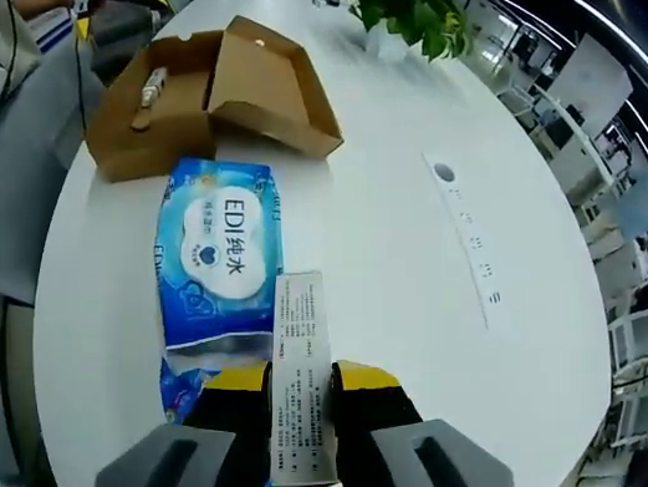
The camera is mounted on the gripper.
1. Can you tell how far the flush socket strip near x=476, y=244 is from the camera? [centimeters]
33.6 centimetres.
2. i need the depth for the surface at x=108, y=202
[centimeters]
24.1 centimetres.
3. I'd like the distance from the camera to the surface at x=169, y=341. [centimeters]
16.2 centimetres.
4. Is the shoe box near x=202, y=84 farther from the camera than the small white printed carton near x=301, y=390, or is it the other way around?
The shoe box.
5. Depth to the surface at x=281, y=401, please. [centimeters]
9.5 centimetres.
